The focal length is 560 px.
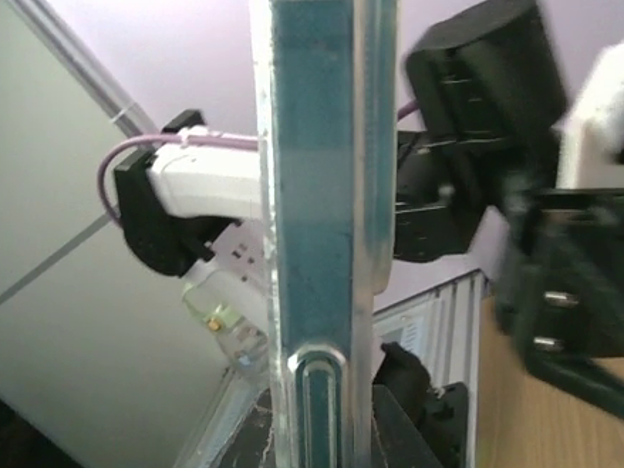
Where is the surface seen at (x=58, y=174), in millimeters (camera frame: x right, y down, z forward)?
(-430, -102, 949)

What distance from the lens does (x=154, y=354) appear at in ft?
3.777

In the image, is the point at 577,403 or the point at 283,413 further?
the point at 577,403

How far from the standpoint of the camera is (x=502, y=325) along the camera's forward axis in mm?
235

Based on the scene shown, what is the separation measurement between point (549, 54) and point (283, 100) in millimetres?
243

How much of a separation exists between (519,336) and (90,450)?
145.3 centimetres

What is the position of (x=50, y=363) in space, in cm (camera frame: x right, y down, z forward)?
(-58.4, 28.9, 125.0)

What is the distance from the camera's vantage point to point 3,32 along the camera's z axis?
81.8 centimetres

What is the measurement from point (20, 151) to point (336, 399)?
1.019m

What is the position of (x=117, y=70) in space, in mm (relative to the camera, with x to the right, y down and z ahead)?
(-277, -233, 791)

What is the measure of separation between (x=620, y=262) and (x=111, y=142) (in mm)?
830

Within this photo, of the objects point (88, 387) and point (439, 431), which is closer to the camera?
point (439, 431)

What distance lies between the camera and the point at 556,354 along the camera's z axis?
0.675 ft

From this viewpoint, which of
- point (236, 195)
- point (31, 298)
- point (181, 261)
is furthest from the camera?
point (31, 298)

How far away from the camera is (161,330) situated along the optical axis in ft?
3.632

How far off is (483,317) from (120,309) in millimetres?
709

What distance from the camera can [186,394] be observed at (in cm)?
119.5

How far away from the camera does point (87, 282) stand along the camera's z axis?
1085mm

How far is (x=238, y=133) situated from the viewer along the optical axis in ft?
2.603

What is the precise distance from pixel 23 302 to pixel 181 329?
35.2cm

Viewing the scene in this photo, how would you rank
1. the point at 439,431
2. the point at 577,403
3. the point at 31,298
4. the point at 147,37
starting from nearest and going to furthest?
the point at 577,403, the point at 439,431, the point at 147,37, the point at 31,298

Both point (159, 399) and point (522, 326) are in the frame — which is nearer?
point (522, 326)

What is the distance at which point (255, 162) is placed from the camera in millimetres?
394
